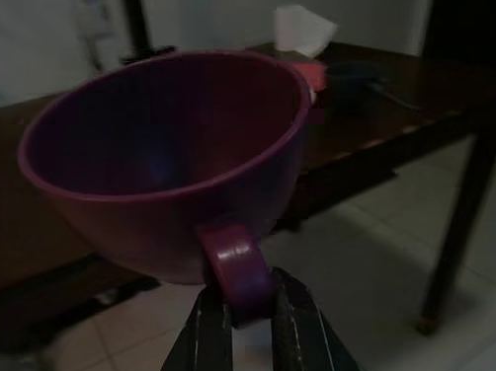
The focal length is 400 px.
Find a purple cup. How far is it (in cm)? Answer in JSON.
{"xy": [168, 160], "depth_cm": 17.8}
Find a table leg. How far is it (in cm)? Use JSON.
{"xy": [436, 294], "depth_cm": 92.3}
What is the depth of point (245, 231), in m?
0.096
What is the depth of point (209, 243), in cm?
9.4
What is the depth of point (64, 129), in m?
0.142
